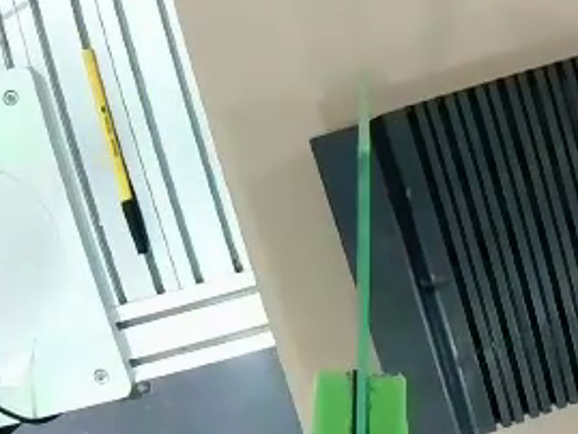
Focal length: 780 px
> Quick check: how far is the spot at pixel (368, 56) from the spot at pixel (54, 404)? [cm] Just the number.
35
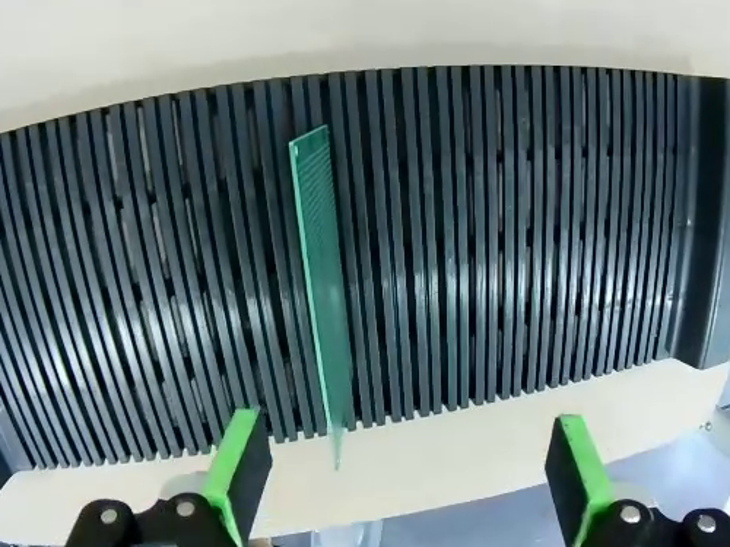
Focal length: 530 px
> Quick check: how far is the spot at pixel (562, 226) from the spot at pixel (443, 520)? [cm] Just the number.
156
